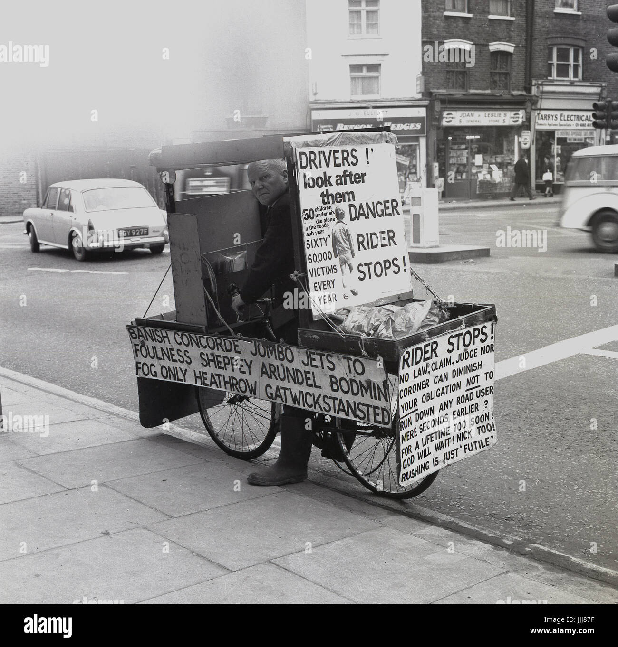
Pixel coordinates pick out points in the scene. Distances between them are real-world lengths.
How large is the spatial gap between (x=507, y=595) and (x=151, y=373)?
2.96 metres

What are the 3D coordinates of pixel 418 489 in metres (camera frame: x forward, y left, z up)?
(4.49, -0.59, -0.90)

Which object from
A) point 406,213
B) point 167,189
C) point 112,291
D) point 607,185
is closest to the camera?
point 167,189

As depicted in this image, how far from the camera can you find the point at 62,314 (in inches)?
437

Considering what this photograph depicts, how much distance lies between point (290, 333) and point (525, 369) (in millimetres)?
3238

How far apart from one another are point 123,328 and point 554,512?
21.5 feet

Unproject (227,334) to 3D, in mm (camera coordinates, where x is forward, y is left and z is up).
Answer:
(5234, 512, -69)

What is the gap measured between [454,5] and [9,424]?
32.2 m

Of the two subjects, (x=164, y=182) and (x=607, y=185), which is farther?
(x=607, y=185)

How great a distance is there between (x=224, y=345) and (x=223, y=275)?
0.51 m

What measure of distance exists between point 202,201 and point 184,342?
35.6 inches

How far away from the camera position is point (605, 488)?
4.74 metres

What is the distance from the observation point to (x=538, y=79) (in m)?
35.2

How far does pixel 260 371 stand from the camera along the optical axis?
4754 mm

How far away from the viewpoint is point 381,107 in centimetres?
3309

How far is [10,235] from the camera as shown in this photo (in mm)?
23797

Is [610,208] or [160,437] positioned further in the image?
[610,208]

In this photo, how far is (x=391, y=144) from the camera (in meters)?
4.81

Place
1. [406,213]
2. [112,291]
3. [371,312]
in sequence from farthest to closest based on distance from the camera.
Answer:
[406,213]
[112,291]
[371,312]

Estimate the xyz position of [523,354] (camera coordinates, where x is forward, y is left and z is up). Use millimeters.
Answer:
(7859, -2020, -291)

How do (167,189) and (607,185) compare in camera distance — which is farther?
(607,185)

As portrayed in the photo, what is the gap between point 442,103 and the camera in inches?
1310
